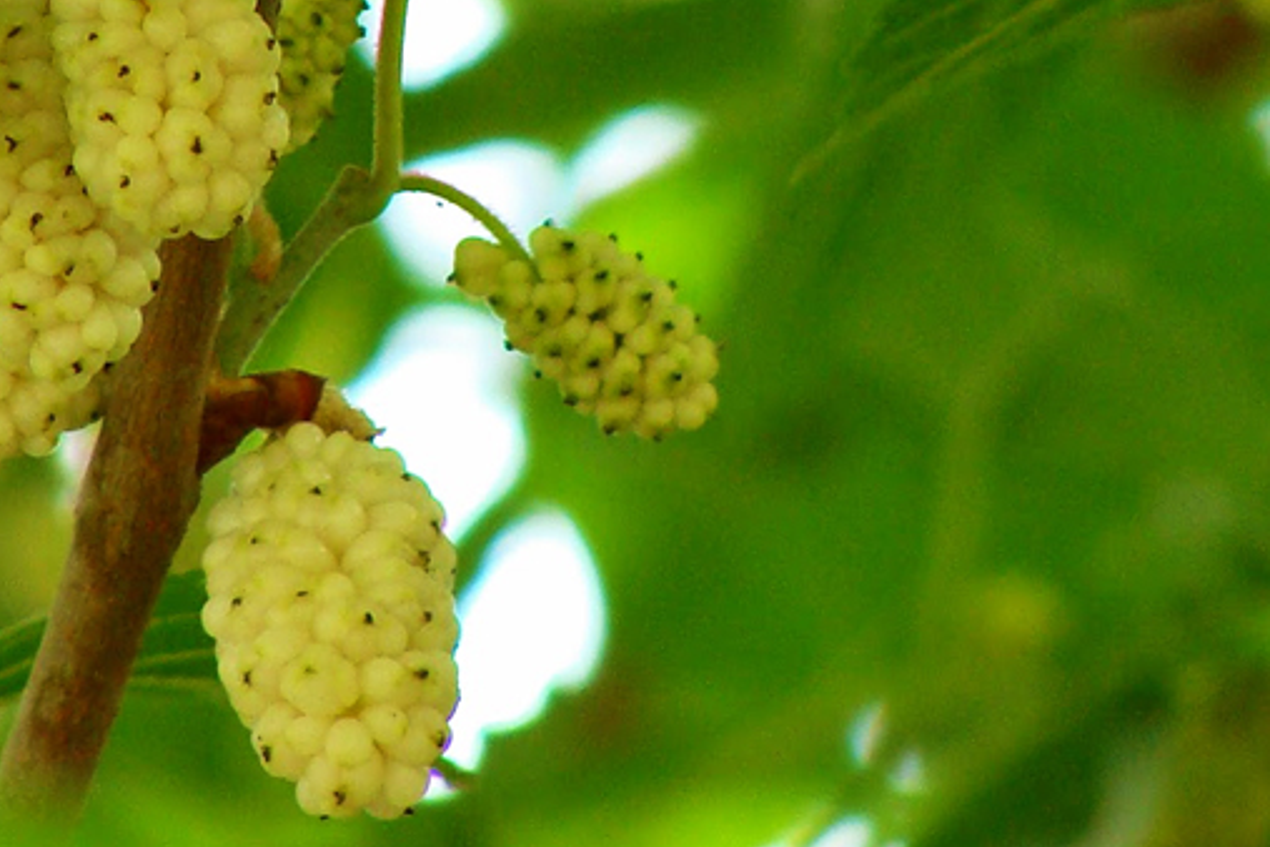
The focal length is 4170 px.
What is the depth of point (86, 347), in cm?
25.0
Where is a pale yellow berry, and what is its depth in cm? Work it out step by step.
Position in the image: (334, 620)
Edge pixels: (304, 424), (369, 810)
Apparent span = √((369 − 304)² + (810 − 424)²) = 391 px
True span ≈ 2.3 cm
Depth = focal length × true span ÷ apparent span = 4170 × 2.3 ÷ 391 = 24.5 cm
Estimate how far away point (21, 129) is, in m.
0.255
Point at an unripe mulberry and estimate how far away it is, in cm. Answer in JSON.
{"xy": [13, 244], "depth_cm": 25.2}
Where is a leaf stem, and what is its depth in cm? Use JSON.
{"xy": [392, 58], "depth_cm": 26.9}
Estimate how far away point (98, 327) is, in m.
0.250
